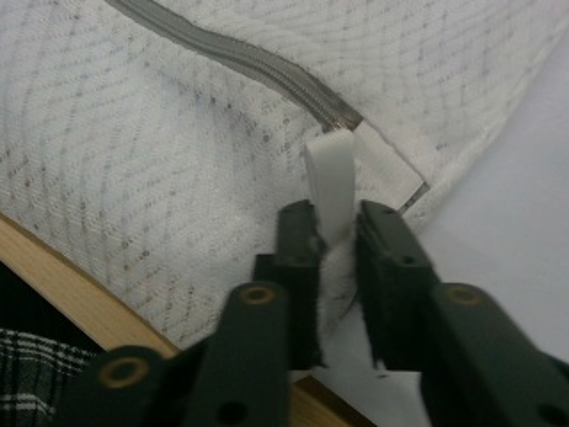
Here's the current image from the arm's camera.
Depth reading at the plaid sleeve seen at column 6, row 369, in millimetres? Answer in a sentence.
The picture puts the plaid sleeve seen at column 6, row 369 at a depth of 190 millimetres.
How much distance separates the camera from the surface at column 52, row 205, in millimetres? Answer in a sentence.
The surface at column 52, row 205 appears at a camera distance of 131 millimetres.
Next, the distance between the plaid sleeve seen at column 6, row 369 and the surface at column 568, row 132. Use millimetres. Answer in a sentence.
The distance separating the plaid sleeve seen at column 6, row 369 and the surface at column 568, row 132 is roughly 258 millimetres.
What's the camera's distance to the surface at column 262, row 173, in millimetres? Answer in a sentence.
The surface at column 262, row 173 sits 125 millimetres from the camera.
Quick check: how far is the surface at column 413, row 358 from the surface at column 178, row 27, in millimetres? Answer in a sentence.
The Euclidean distance from the surface at column 413, row 358 to the surface at column 178, row 27 measures 128 millimetres.
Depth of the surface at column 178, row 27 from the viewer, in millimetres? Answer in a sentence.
Seen from the camera, the surface at column 178, row 27 lies at a depth of 136 millimetres.
